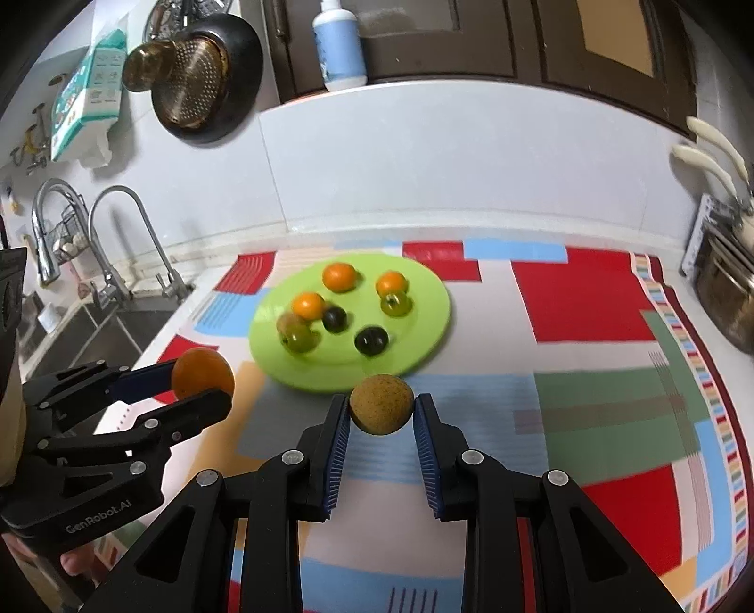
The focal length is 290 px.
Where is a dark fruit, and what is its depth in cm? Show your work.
Pixel: (370, 341)
Edges: (360, 352), (383, 329)
Size in the image = √((383 − 360)² + (352 − 329)²) = 33 px
Actual size ≈ 2.9 cm
Depth = focal length × actual size ÷ size in the image = 290 × 2.9 ÷ 33 = 25.5 cm
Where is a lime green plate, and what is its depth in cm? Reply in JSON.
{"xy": [333, 367], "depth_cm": 26.0}
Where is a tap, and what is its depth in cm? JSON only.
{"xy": [176, 288], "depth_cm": 43.1}
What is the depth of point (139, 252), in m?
0.519
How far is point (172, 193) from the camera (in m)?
0.405
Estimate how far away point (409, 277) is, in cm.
33.7
